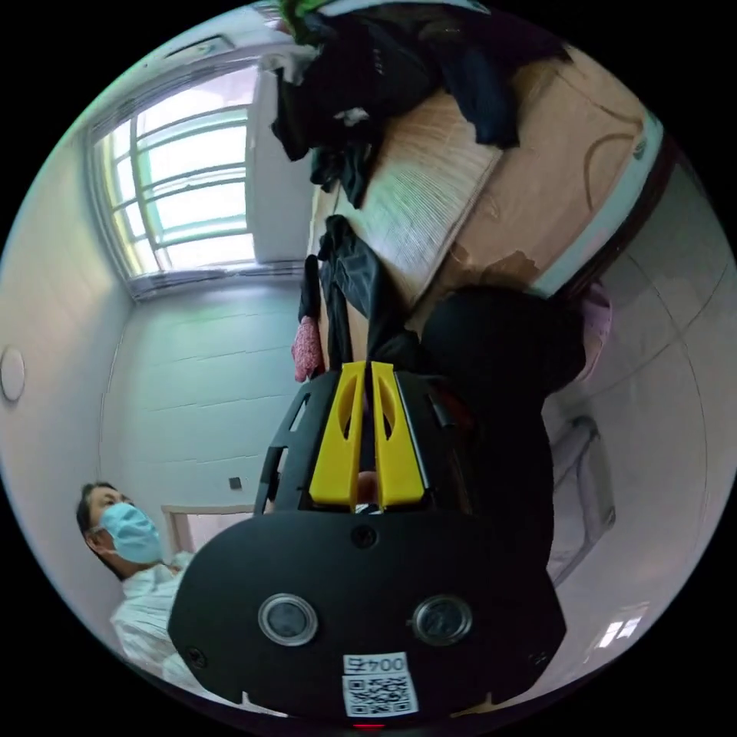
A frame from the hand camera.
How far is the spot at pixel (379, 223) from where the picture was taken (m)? about 0.41 meters
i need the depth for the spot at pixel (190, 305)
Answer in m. about 2.34 meters
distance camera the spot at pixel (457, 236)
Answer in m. about 0.22 meters
